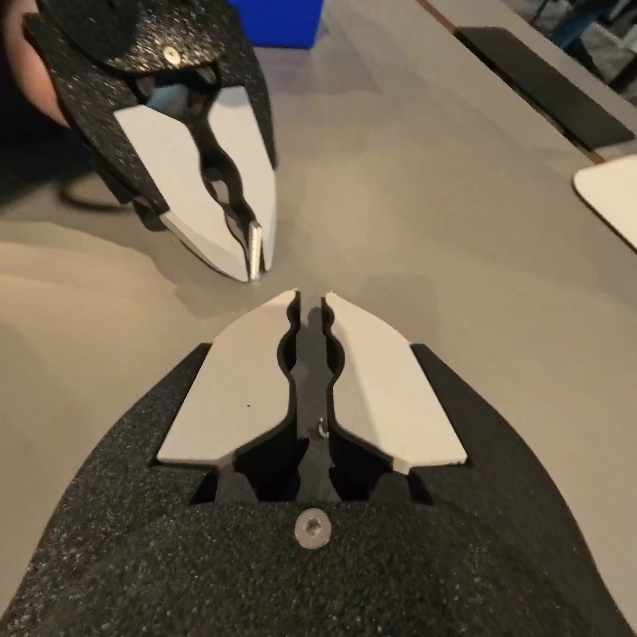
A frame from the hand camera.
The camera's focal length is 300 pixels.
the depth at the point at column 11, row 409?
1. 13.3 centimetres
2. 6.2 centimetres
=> 1
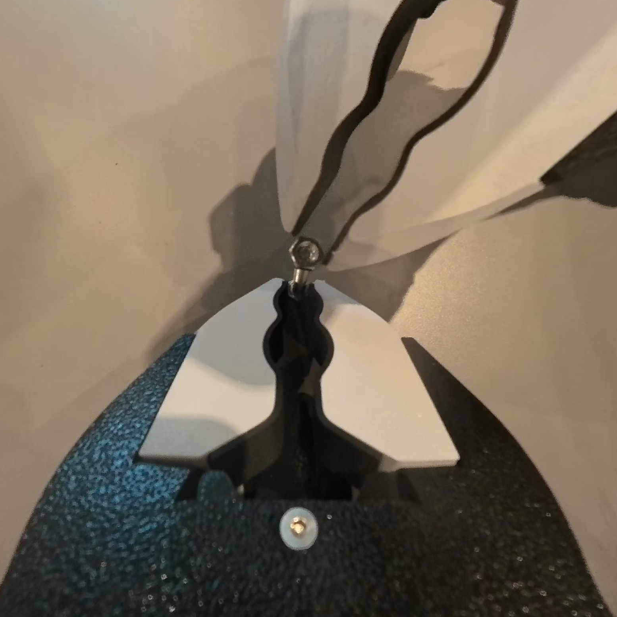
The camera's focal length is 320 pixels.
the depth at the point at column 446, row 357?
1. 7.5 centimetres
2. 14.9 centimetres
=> 2
